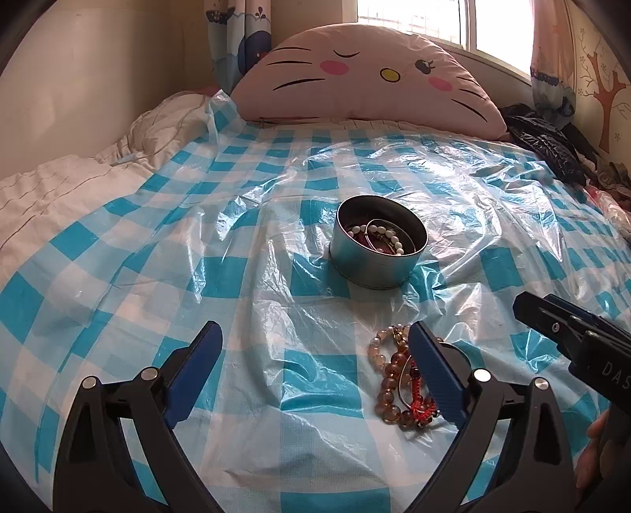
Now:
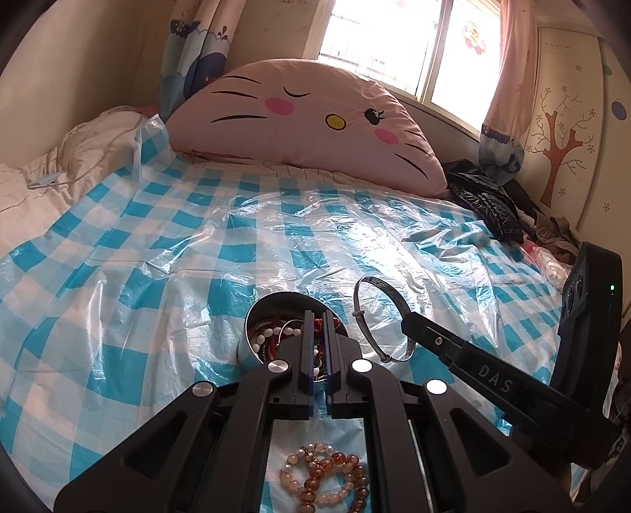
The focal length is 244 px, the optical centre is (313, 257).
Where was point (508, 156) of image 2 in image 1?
[561, 99]
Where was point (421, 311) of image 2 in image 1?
[488, 222]
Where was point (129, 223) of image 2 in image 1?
[216, 176]
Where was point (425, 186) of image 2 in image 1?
[486, 129]
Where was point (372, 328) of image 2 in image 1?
[446, 234]
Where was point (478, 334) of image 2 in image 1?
[543, 248]
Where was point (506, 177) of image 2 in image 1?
[563, 121]
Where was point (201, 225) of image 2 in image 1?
[283, 170]
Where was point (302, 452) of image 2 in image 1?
[391, 330]
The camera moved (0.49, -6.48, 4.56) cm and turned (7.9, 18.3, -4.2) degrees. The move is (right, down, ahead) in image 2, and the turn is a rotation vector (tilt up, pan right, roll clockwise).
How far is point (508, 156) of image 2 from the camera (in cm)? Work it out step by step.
Same point in image 1: (561, 99)
Lens distortion: too large to triangulate
Depth ≈ 96.4 cm
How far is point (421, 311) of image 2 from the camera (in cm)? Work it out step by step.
Same point in image 1: (488, 222)
Lens distortion: too large to triangulate
Depth ≈ 30.8 cm
